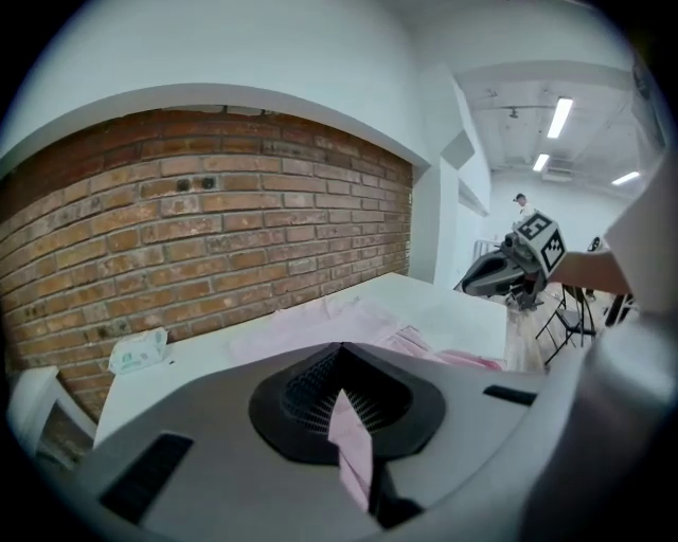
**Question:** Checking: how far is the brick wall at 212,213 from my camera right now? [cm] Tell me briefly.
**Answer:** Looks like 36.5 cm.

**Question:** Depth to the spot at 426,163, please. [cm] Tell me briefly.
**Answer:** About 77.4 cm.

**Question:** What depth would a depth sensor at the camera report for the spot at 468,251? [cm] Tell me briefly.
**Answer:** It's roughly 254.3 cm from the lens.

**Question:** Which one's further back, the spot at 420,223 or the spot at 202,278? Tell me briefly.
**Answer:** My answer is the spot at 420,223.

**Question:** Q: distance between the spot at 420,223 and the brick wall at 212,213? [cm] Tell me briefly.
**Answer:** Just about 105.0 cm.

